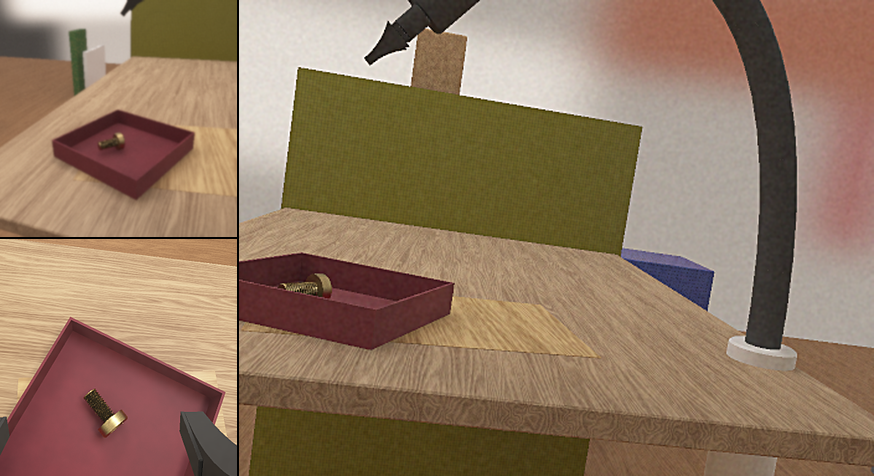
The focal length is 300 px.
Can you see whether the tray seen at (70, 442) or the spot at (205, 304) is farther from the camera? Use a full sentence. -> Of the tray seen at (70, 442) and the spot at (205, 304), the one sitting further away is the spot at (205, 304).
Quick one: depth of the spot at (56, 315)? Use a full sentence. -> The distance between the lens and the spot at (56, 315) is 44.2 cm.
Report the depth value at the bolt seen at (105, 413). Use a full sentence. -> The camera sees the bolt seen at (105, 413) at a depth of 37.8 cm.
